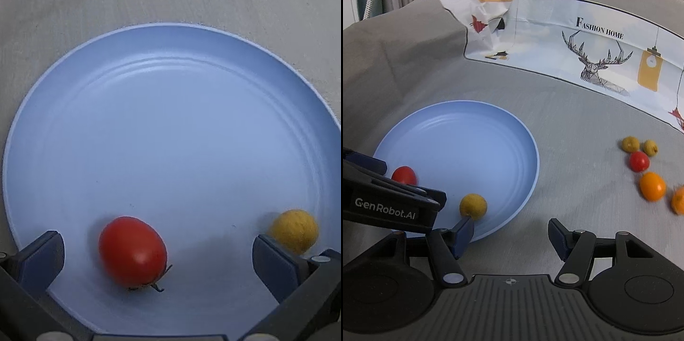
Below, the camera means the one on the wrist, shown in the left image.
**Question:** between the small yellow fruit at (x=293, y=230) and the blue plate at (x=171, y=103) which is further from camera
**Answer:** blue plate

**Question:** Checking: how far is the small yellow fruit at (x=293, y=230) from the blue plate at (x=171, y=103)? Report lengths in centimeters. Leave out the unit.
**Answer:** 10.4

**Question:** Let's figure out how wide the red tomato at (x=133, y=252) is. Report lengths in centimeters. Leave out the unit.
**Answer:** 3.2

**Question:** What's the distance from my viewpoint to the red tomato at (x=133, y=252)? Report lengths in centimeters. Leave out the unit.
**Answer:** 15.1

